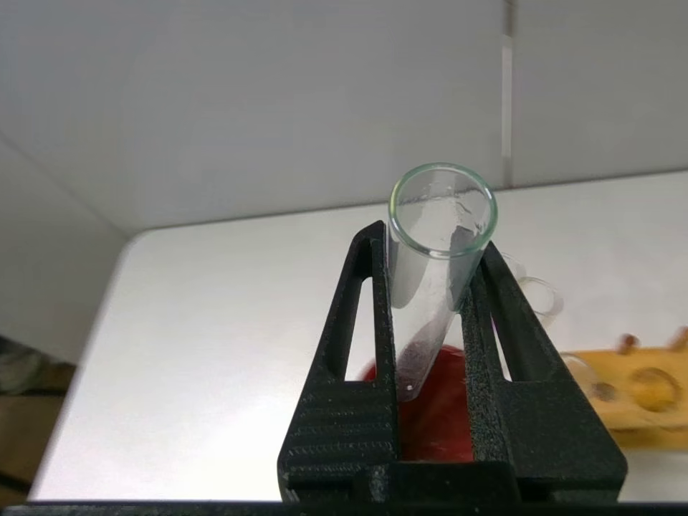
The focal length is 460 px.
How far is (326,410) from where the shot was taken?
0.255ft

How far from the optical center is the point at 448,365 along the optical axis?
27.0cm

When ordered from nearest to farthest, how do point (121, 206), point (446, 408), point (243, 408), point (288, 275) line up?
point (446, 408)
point (243, 408)
point (288, 275)
point (121, 206)

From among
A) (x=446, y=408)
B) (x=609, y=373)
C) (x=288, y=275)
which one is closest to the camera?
(x=609, y=373)

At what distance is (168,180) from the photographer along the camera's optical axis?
0.44 m

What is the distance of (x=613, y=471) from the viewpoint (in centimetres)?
6.2

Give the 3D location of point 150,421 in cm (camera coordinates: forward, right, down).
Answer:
(38.8, -15.6, 13.3)

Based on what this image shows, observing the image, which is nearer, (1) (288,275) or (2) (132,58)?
(2) (132,58)

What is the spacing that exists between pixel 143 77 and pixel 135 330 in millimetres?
226

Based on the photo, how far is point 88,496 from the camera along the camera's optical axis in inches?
14.54

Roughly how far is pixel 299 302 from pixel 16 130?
272 millimetres

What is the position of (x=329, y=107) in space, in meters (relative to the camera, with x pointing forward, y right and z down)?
(0.346, -0.010, -0.112)

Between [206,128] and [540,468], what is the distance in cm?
36.7

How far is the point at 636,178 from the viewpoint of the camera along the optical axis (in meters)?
0.37

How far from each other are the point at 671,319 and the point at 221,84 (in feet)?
1.19

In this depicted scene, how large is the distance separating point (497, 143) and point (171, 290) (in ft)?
1.07

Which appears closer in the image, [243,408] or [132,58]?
[132,58]

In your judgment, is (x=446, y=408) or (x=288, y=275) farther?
(x=288, y=275)

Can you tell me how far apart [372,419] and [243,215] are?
0.42 meters

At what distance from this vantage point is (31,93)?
14.32 inches

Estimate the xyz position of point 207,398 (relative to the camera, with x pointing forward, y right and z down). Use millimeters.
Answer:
(384, -109, 113)

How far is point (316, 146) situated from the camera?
0.38m

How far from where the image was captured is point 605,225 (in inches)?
14.07
